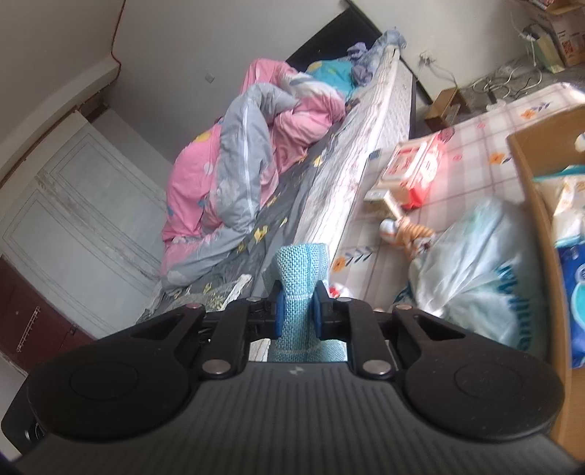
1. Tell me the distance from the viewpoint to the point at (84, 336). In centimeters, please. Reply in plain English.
From the viewpoint of this photo, the point at (84, 336) is 186.9 cm away.
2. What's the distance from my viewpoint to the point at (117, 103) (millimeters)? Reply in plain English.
The depth of the point at (117, 103) is 2982 mm.
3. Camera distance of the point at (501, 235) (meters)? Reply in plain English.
Measured from the camera, the point at (501, 235) is 0.215 m away.
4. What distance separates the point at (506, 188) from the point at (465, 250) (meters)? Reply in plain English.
In the real scene, the point at (506, 188) and the point at (465, 250) are separated by 0.221 m, point to point.
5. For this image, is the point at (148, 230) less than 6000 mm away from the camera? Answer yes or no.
yes
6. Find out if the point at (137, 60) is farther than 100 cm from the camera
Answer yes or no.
yes
